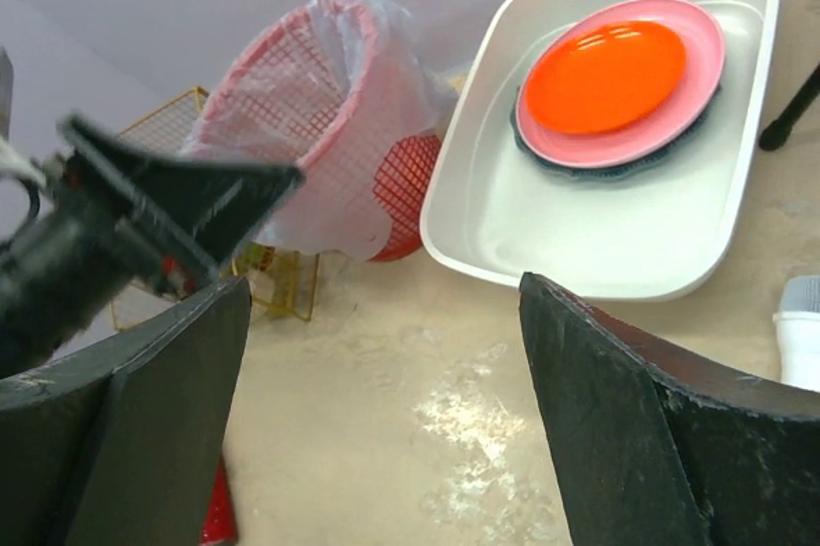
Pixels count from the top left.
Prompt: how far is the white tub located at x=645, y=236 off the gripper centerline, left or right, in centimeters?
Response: Right: 23.2 cm

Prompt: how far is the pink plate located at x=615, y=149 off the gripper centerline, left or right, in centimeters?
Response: Right: 21.3 cm

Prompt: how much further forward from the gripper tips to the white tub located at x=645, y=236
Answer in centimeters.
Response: 21.8 cm

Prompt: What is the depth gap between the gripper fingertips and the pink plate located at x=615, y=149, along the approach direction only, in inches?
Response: 11.5 in

